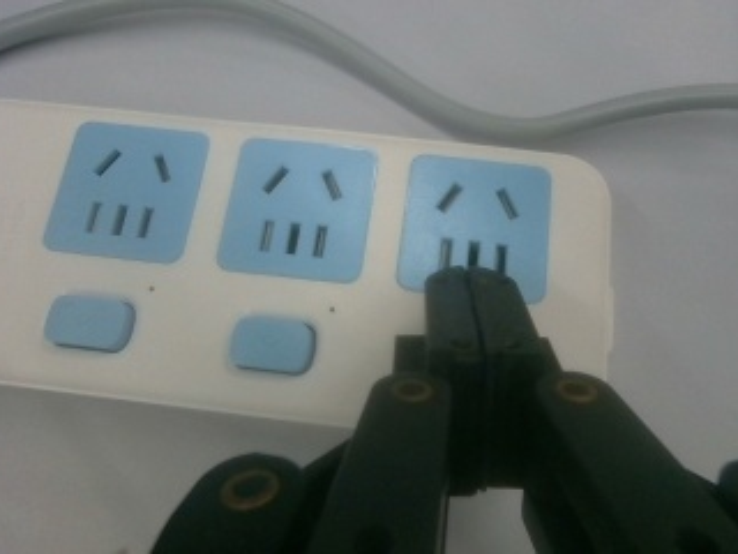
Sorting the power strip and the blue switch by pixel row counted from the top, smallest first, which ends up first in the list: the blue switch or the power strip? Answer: the power strip
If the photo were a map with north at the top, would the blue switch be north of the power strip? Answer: no
